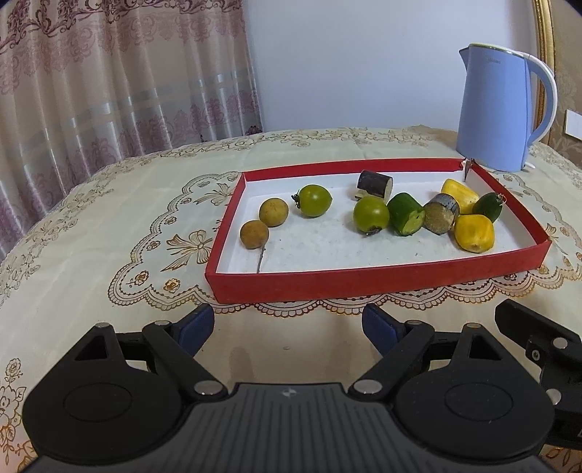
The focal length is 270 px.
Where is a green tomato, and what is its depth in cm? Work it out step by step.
Location: (314, 200)
Edges: (299, 209), (328, 190)
Size in pixels = √((328 - 299)² + (209 - 190)²) = 35 px
Real size ≈ 3.6 cm
Distance from the camera = focal length · real size / size in pixels = 270 · 3.6 / 35 = 27.8 cm
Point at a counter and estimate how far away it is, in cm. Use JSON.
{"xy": [109, 237], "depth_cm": 31.7}
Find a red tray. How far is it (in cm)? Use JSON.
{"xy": [364, 282], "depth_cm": 18.8}
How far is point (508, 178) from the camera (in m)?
0.34
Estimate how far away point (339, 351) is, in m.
0.17
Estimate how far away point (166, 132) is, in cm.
88.1
